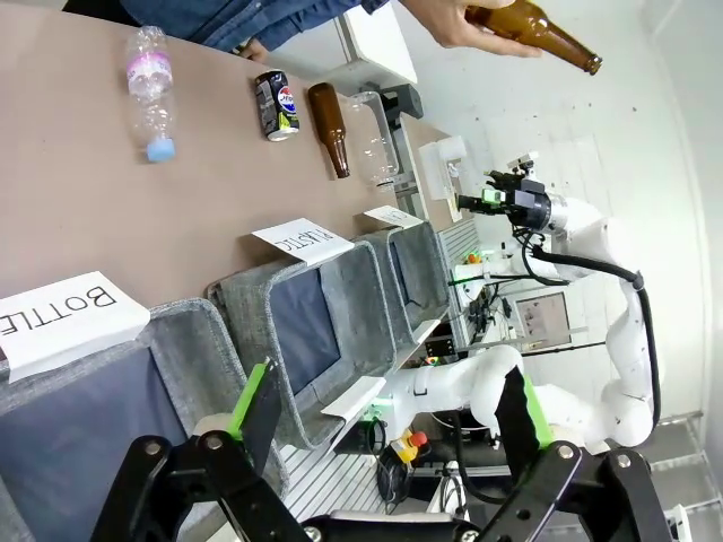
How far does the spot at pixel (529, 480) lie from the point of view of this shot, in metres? 0.08 m
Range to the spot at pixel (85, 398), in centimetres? 31 cm
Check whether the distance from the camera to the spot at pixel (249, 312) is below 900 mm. yes
